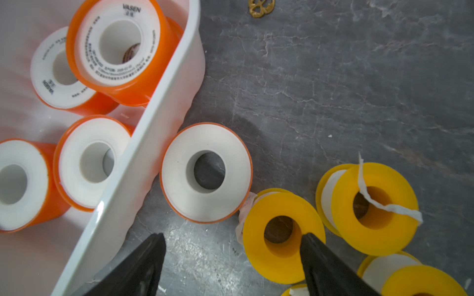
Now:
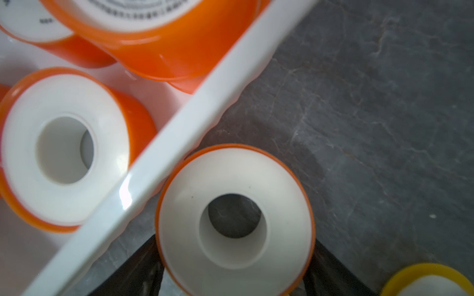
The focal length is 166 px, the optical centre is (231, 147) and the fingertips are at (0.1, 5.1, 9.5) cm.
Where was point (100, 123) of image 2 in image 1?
[114, 139]
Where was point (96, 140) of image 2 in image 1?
[114, 150]
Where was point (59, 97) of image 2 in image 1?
[89, 132]
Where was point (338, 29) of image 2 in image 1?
[240, 49]
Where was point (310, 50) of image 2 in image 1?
[228, 65]
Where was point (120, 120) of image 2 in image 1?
[125, 134]
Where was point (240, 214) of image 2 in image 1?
[214, 176]
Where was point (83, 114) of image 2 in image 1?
[104, 138]
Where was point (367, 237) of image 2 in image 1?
[296, 162]
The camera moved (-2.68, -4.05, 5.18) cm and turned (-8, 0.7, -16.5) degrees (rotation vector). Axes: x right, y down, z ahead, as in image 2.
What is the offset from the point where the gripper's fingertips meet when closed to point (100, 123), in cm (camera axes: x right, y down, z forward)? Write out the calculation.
Match in image 1: (114, 139)
Lens distortion: small
Corrected for the turn = (114, 139) rotated by (8, -0.7, 16.5) degrees = (118, 81)
Parallax in y = 81 - 123 = -42 px
Pixels from centre = 81 - 147 = -66 px
Depth = (focal length * move down - pixels from centre * move ahead) / parallax = (166 * (-4.05) - (-66) * 5.18) / (-42) = (-672.3 - (-341.88)) / (-42) = -330.42 / (-42) = 7.9 cm
Right of the camera = (x - centre x) * depth / focal length = (100 - 231) * 7.9 / 166 = -6.2 cm
Down from the camera = (y - centre y) * depth / focal length = (123 - 147) * 7.9 / 166 = -1.1 cm
From the fingertips = (right, down, depth) - fingertips = (-6.2, -1.1, 7.9) - (0.1, 5.1, 9.5) = (-6.3, -6.2, -1.6) cm
If I closed now, would that point be between the fingertips? no
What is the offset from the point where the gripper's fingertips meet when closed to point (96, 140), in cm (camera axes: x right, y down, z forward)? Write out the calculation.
Match in image 1: (114, 150)
Lens distortion: small
Corrected for the turn = (114, 150) rotated by (8, -0.7, 16.5) degrees = (116, 92)
Parallax in y = 92 - 140 = -48 px
Pixels from centre = 92 - 147 = -55 px
Depth = (focal length * move down - pixels from centre * move ahead) / parallax = (166 * (-4.05) - (-55) * 5.18) / (-48) = (-672.3 - (-284.9)) / (-48) = -387.4 / (-48) = 8.1 cm
Right of the camera = (x - centre x) * depth / focal length = (96 - 231) * 8.1 / 166 = -6.6 cm
Down from the camera = (y - centre y) * depth / focal length = (140 - 147) * 8.1 / 166 = -0.3 cm
From the fingertips = (right, down, depth) - fingertips = (-6.6, -0.3, 8.1) - (0.1, 5.1, 9.5) = (-6.7, -5.4, -1.4) cm
If I closed now, would that point be between the fingertips? no
